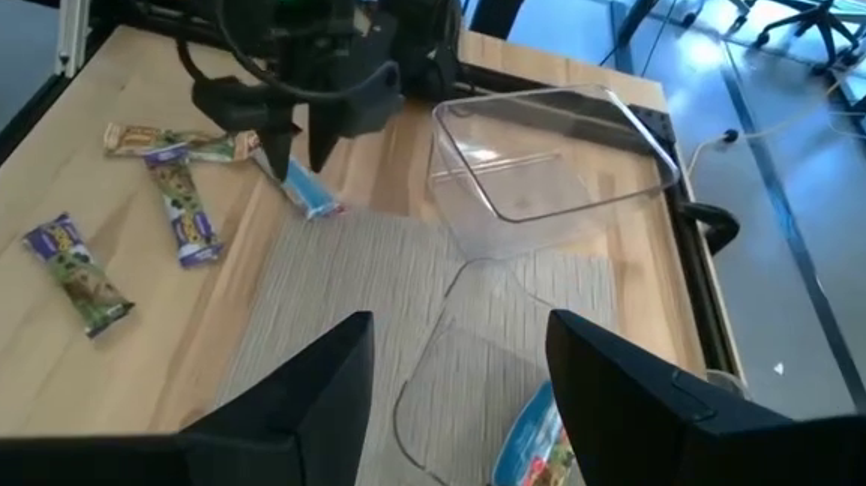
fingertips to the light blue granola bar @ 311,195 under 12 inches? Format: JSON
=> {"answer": false}
